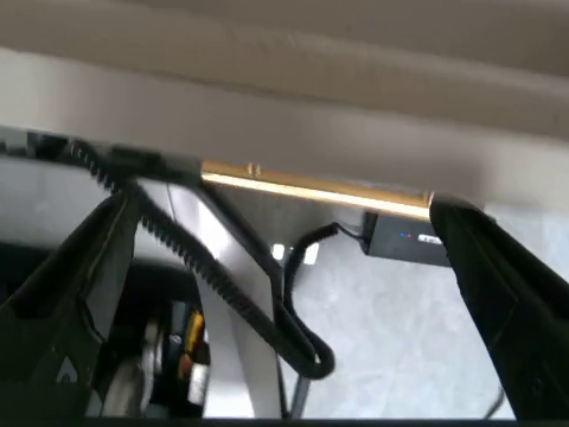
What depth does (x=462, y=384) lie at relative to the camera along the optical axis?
80.5 cm

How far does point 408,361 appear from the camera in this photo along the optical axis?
776 mm

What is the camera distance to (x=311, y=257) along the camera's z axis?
2.211ft

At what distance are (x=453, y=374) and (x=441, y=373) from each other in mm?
24

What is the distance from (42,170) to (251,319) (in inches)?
11.01

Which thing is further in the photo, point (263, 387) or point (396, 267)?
point (396, 267)

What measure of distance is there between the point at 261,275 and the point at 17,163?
0.949 ft

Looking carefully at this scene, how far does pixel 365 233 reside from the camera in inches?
25.68

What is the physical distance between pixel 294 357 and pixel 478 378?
522 millimetres

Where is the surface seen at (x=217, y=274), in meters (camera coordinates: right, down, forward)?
(-0.073, 0.066, 0.416)

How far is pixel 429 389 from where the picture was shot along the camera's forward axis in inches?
31.97

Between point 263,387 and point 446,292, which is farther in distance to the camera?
point 446,292

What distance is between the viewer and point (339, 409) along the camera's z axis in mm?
842

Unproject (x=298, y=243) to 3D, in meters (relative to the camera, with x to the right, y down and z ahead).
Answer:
(0.022, 0.052, 0.671)

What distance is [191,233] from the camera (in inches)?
16.07

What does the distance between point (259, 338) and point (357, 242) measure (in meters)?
0.266

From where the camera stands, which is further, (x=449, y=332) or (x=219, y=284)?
(x=449, y=332)

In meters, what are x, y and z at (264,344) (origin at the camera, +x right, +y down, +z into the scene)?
(-0.024, 0.157, 0.466)

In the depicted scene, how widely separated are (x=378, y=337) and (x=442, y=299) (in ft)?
0.450

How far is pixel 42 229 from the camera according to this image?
41.6 cm

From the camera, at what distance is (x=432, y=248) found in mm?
653
